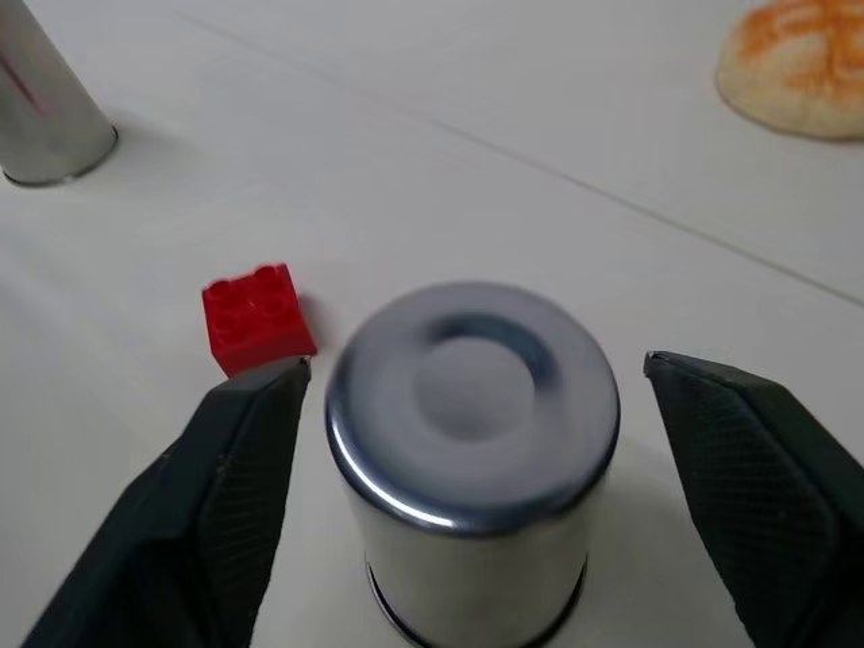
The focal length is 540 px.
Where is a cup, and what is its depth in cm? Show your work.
Position in the image: (473, 444)
Opposite edges: (336, 465), (609, 465)
Size in the image = 609 − 336 = 273 px
True size ≈ 4.3 cm
Distance from the camera = focal length × true size ÷ size in the image = 540 × 4.3 ÷ 273 = 8.5 cm
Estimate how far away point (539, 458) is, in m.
0.081
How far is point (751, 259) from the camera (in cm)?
20.7
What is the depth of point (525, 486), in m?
0.079
